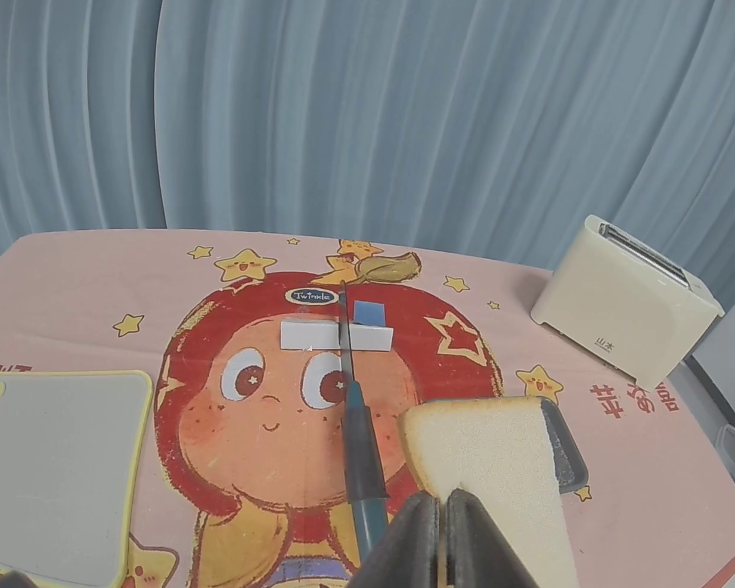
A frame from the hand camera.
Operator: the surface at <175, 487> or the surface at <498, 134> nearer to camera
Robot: The surface at <175, 487>
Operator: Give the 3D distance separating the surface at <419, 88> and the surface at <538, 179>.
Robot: Approx. 0.509 meters
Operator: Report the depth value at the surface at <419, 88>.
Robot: Approx. 0.795 meters
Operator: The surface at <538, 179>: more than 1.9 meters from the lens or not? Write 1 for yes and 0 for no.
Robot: 0
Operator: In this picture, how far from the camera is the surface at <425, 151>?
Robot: Approx. 0.902 meters
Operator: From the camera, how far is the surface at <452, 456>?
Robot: Approx. 0.078 meters
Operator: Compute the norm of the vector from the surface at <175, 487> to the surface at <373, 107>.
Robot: Approx. 0.929 meters
